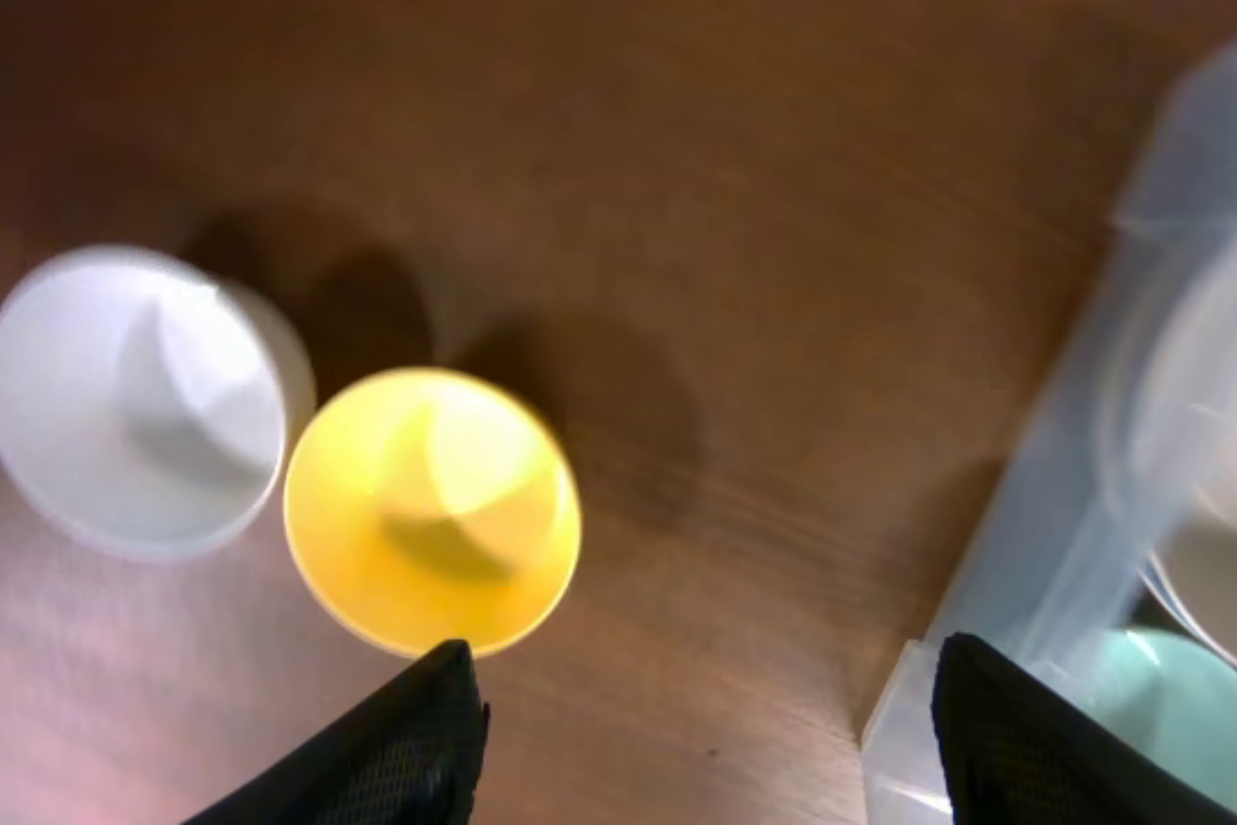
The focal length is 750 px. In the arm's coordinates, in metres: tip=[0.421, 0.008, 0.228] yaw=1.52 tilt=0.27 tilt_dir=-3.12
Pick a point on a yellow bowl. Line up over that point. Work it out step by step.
Yellow bowl: at (431, 512)
Going straight down, the gripper lands at: (725, 393)
Offset right in the picture: about -0.133 m
Offset up in the picture: about -0.057 m
Picture right, in the arm's axes = (cos(yaw), sin(yaw)) = (cos(1.52), sin(1.52)) = (0.051, 0.999)
Picture up, in the arm's axes = (-sin(yaw), cos(yaw)) = (-0.999, 0.051)
Move = offset right * picture right + offset up * picture up = -0.133 * (0.051, 0.999) + (-0.057) * (-0.999, 0.051) = (0.050, -0.136) m
Target = tip + move = (0.421, 0.008) + (0.050, -0.136) = (0.471, -0.128) m
Length of the move = sqrt(0.050^2 + (-0.136)^2) = 0.145 m
Lined up before the move (within 0.02 m)? 0.145 >= 0.02, so no
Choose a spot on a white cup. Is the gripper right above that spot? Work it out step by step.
White cup: at (147, 374)
Going straight down, the gripper lands at: (725, 393)
Offset right in the picture: about -0.260 m
Offset up in the picture: about 0.005 m
Picture right, in the arm's axes = (cos(yaw), sin(yaw)) = (cos(1.52), sin(1.52)) = (0.051, 0.999)
Picture up, in the arm's axes = (-sin(yaw), cos(yaw)) = (-0.999, 0.051)
Move = offset right * picture right + offset up * picture up = -0.260 * (0.051, 0.999) + 0.005 * (-0.999, 0.051) = (-0.018, -0.259) m
Target = tip + move = (0.421, 0.008) + (-0.018, -0.259) = (0.403, -0.251) m
Length of the move = sqrt((-0.018)^2 + (-0.259)^2) = 0.260 m
Lined up (within 0.02 m)? 0.260 >= 0.02, so no
